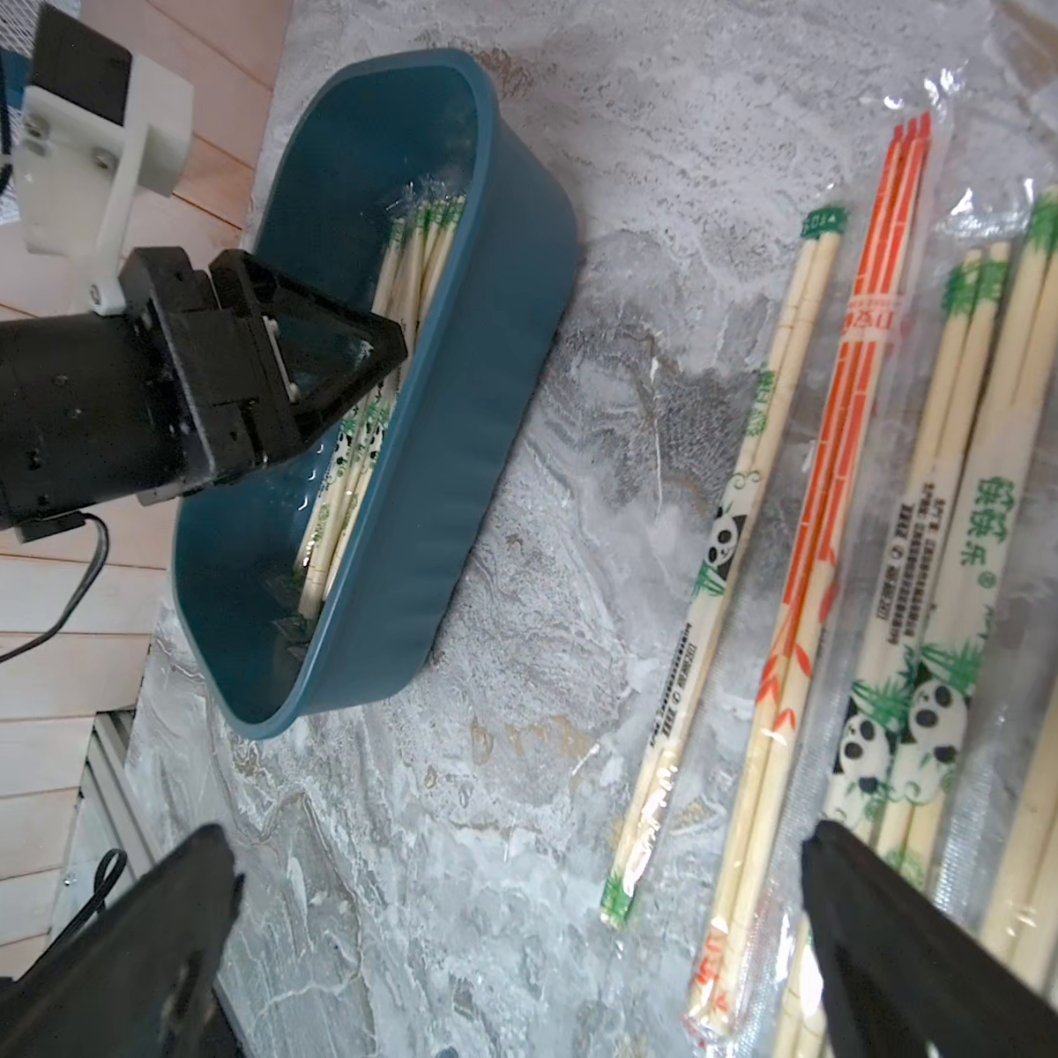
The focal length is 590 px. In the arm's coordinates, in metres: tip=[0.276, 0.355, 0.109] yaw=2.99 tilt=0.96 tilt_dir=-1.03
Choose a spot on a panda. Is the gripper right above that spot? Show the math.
Panda: at (725, 531)
Where the gripper would land: (748, 784)
Offset right in the image ~ -0.002 m
Offset up in the image ~ 0.064 m
Image right, in the arm's axes = (cos(yaw), sin(yaw)) = (cos(2.99), sin(2.99)) = (-0.989, 0.151)
Image up, in the arm's axes = (-sin(yaw), cos(yaw)) = (-0.151, -0.989)
Move = offset right * image right + offset up * image up = -0.002 * (-0.989, 0.151) + 0.064 * (-0.151, -0.989) = (-0.008, -0.064) m
Target = tip + move = (0.276, 0.355) + (-0.008, -0.064) = (0.268, 0.291) m
Distance to move = sqrt((-0.008)**2 + (-0.064)**2) = 0.064 m
Lined up (within 0.02 m)? 0.064 >= 0.02, so no
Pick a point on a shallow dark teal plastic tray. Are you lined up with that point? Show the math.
Shallow dark teal plastic tray: at (401, 119)
Where the gripper would land: (748, 784)
Offset right in the image ~ -0.119 m
Offset up in the image ~ 0.246 m
Image right, in the arm's axes = (cos(yaw), sin(yaw)) = (cos(2.99), sin(2.99)) = (-0.989, 0.151)
Image up, in the arm's axes = (-sin(yaw), cos(yaw)) = (-0.151, -0.989)
Move = offset right * image right + offset up * image up = -0.119 * (-0.989, 0.151) + 0.246 * (-0.151, -0.989) = (0.081, -0.261) m
Target = tip + move = (0.276, 0.355) + (0.081, -0.261) = (0.357, 0.094) m
Distance to move = sqrt(0.081**2 + (-0.261)**2) = 0.273 m
Lined up (within 0.02 m)? 0.273 >= 0.02, so no
